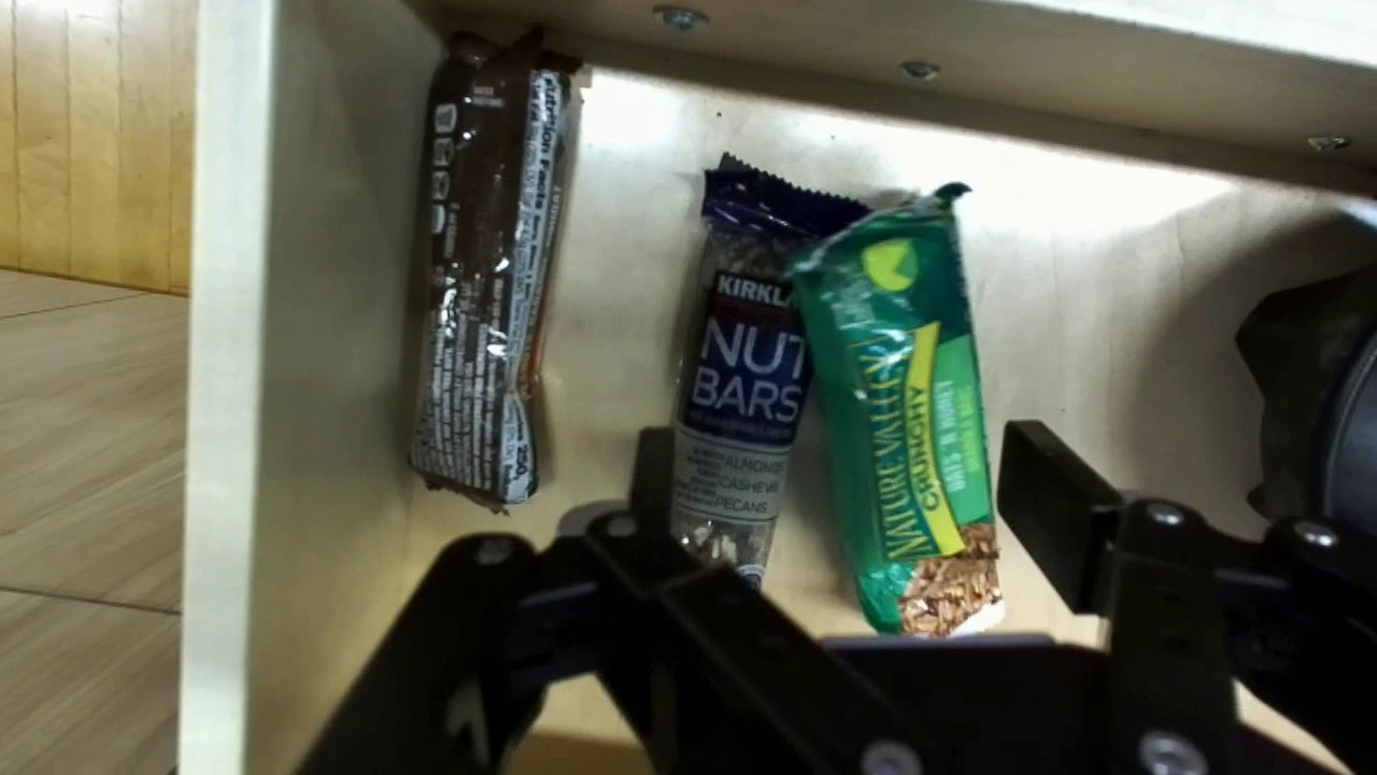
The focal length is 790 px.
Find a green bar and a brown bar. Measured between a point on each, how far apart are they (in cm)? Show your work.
Green bar: at (899, 410), depth ≈ 20.4 cm
Brown bar: at (479, 280), depth ≈ 20.7 cm
Gap in the image plane ≈ 11.5 cm
Depth gap = 20.7 - 20.4 = 0.3 cm
Straight-line distance = sqrt(gap in the image plane^2 + depth gap^2) = sqrt(11.5^2 + 0.3^2) = 11.5 cm
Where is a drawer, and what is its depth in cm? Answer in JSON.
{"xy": [230, 431], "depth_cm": 15.3}
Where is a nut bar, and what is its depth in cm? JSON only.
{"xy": [743, 376], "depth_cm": 21.3}
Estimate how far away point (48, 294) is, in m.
0.76
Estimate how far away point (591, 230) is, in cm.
23.1
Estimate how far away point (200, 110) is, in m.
0.14
